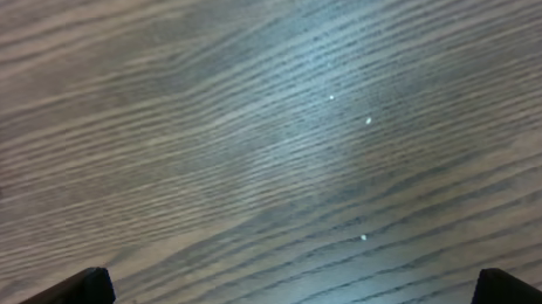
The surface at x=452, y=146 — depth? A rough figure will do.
17 centimetres.
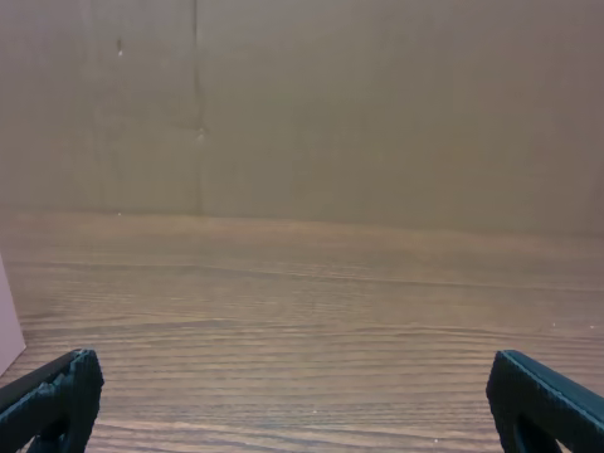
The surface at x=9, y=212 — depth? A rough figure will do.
59 centimetres.
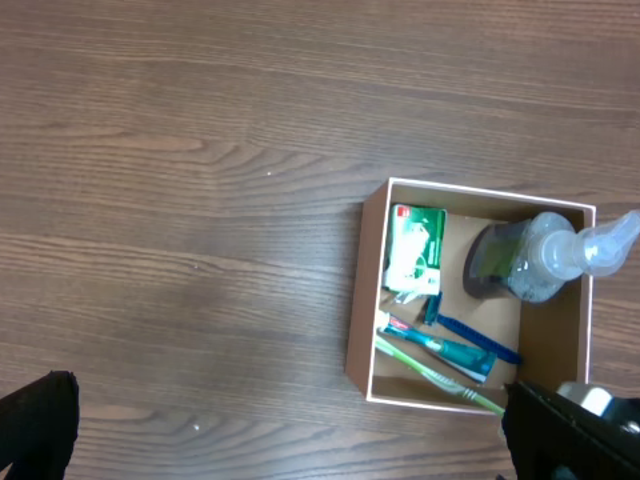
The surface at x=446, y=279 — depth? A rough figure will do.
47 centimetres.
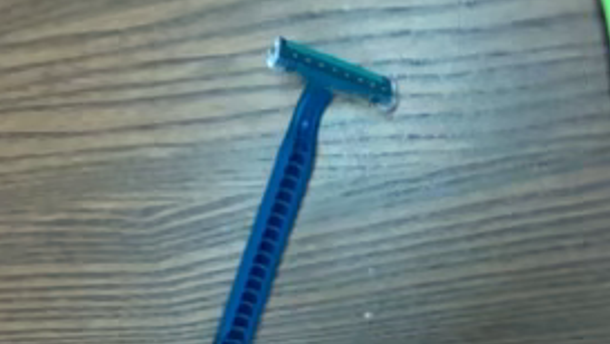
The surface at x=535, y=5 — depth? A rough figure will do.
24 centimetres.
